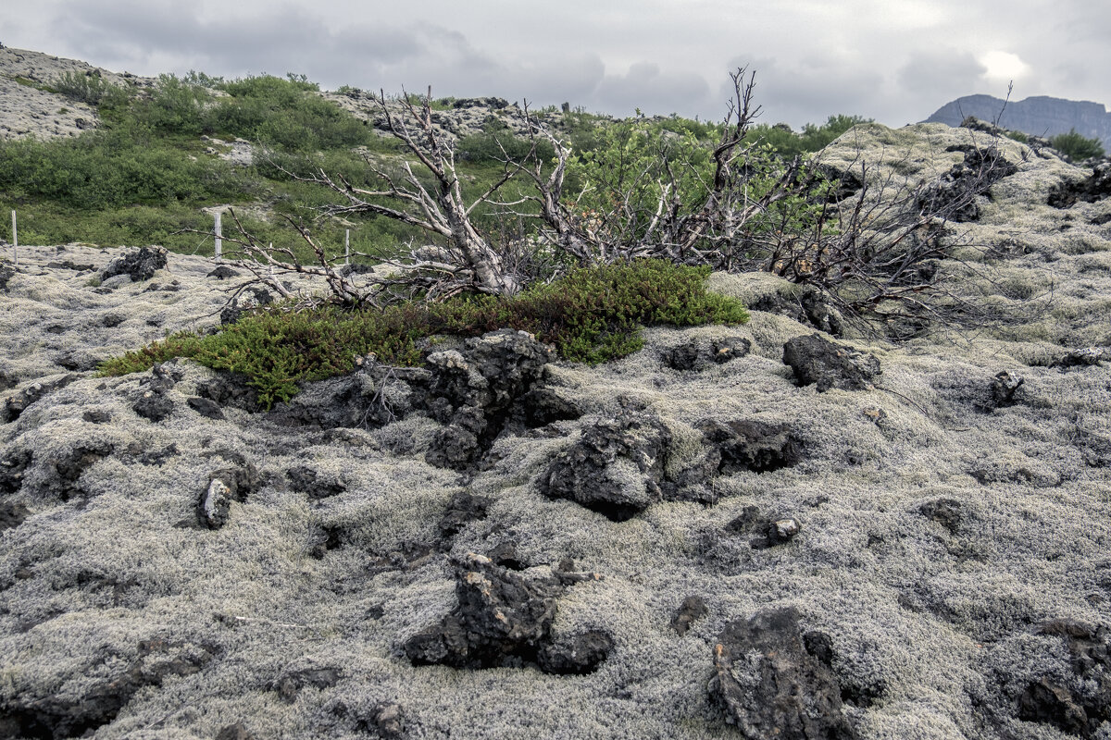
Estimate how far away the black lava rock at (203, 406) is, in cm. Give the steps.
Edge pixels: (187, 400), (223, 413)
Actual size ~ 32.8 cm
Size in the image = sqrt((223 - 187)**2 + (413 - 400)**2) = 38 px
Focal length ~ 620 px
Distance = focal length * actual size / size in the image = 620 * 32.8 / 38 = 535.2 cm
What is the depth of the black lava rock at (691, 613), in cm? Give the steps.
Edge pixels: (673, 627), (703, 599)
Actual size ~ 20.7 cm
Size in the image = sqrt((703 - 673)**2 + (627 - 599)**2) = 41 px
Distance = focal length * actual size / size in the image = 620 * 20.7 / 41 = 313.0 cm
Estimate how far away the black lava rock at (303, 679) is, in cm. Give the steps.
Edge pixels: (277, 692), (340, 668)
Actual size ~ 30.4 cm
Size in the image = sqrt((340 - 277)**2 + (692 - 668)**2) = 67 px
Distance = focal length * actual size / size in the image = 620 * 30.4 / 67 = 281.3 cm
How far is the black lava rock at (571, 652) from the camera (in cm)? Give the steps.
Edge pixels: (538, 663), (614, 642)
Actual size ~ 36.6 cm
Size in the image = sqrt((614 - 538)**2 + (663 - 642)**2) = 79 px
Distance = focal length * actual size / size in the image = 620 * 36.6 / 79 = 287.2 cm
